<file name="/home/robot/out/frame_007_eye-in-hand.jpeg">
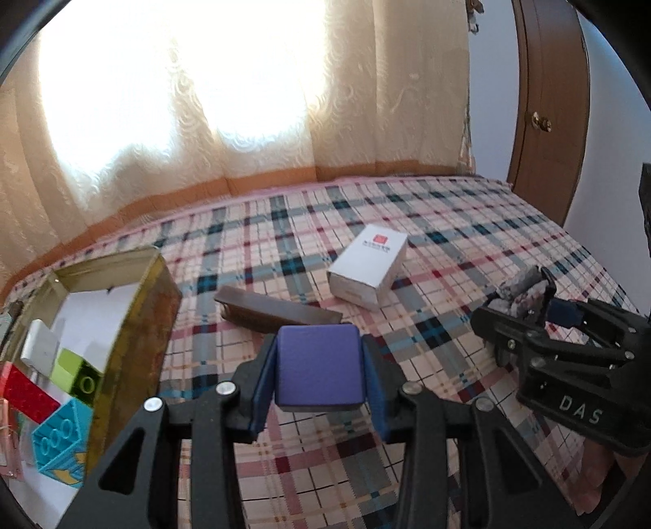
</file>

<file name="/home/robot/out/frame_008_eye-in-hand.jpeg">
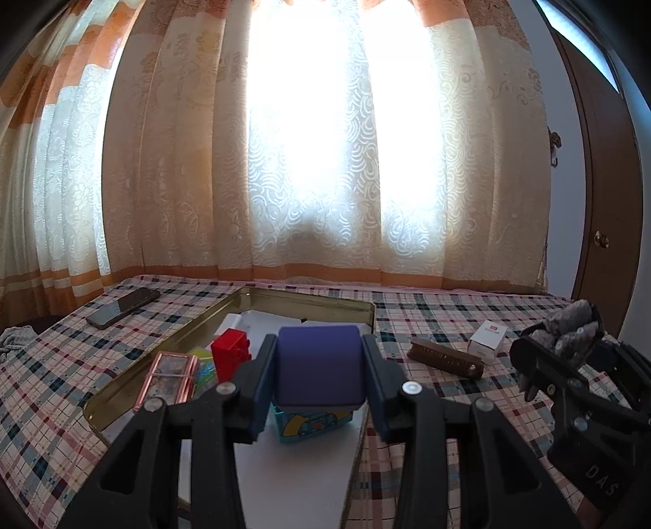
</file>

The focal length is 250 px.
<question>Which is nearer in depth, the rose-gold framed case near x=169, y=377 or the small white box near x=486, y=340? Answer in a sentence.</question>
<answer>The rose-gold framed case sits closer.</answer>
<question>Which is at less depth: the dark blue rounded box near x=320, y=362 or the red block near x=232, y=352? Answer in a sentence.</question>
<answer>That's the dark blue rounded box.</answer>
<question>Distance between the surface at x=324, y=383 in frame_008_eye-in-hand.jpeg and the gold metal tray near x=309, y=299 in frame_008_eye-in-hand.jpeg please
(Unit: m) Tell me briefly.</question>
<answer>About 0.248 m, straight-line.</answer>
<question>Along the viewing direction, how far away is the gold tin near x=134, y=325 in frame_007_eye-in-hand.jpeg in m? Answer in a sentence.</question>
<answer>It's 0.126 m away.</answer>
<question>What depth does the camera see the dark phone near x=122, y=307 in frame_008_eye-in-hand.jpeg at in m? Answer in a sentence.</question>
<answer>The camera is 0.349 m from the dark phone near x=122, y=307 in frame_008_eye-in-hand.jpeg.</answer>
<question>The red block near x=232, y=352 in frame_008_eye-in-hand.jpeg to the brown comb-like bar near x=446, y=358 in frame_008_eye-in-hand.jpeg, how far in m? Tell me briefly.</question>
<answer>0.230 m</answer>
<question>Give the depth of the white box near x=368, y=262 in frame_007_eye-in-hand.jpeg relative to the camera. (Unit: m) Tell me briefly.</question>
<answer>0.188 m.</answer>
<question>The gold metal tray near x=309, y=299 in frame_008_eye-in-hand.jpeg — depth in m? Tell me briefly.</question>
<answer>Somewhere near 0.345 m.</answer>
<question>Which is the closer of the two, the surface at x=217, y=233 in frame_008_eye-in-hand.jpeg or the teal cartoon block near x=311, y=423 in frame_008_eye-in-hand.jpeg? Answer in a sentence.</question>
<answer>That's the teal cartoon block near x=311, y=423 in frame_008_eye-in-hand.jpeg.</answer>
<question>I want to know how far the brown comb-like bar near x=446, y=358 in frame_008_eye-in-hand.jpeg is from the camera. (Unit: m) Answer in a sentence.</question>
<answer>Its depth is about 0.252 m.</answer>
